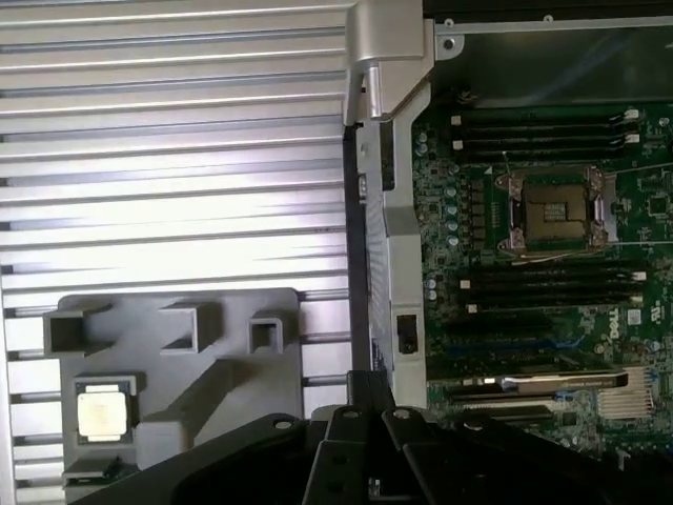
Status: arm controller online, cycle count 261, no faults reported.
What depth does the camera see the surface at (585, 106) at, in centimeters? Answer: 35
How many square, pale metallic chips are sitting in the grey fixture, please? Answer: There is one square, pale metallic chip in the grey fixture.
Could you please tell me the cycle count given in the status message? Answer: The cycle count is 261.
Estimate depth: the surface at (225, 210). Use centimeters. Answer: 37
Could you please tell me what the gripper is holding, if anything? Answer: The gripper does not appear to be holding anything.
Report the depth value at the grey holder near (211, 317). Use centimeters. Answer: 37
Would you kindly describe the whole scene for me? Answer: An open computer chassis with a green motherboard is on the right, resting on a slatted silver metal surface. On the left is a grey fixture with several raised parts and a square, pale metallic chip sitting in it. The black gripper is visible at the bottom of the view.
